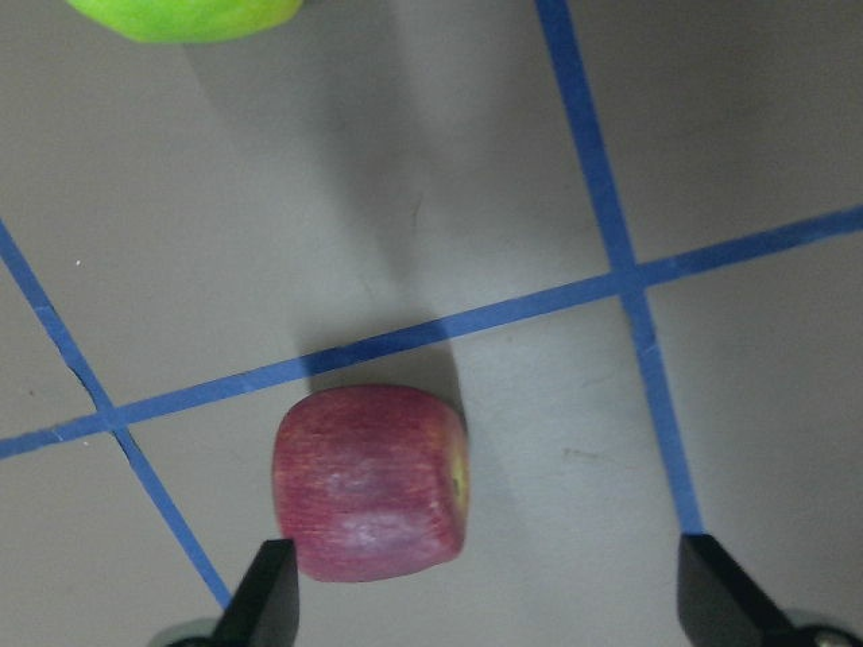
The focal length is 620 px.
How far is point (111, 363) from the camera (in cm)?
24.5
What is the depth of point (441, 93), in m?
0.19
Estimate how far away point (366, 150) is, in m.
0.20
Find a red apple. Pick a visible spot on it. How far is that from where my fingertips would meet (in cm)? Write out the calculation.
Where the fingertips would meet: pixel (483, 549), depth ≈ 16.0 cm
Red apple: pixel (370, 457), depth ≈ 21.4 cm
Ahead = object depth - fingertip depth = 21.4 - 16.0 = 5.4 cm
Right of the fingertips ≈ -3.5 cm
Down from the fingertips ≈ -1.2 cm
Straight-line distance = sqrt(ahead^2 + right^2 + down^2) = sqrt(5.4^2 + (-3.5)^2 + (-1.2)^2) = 6.5 cm
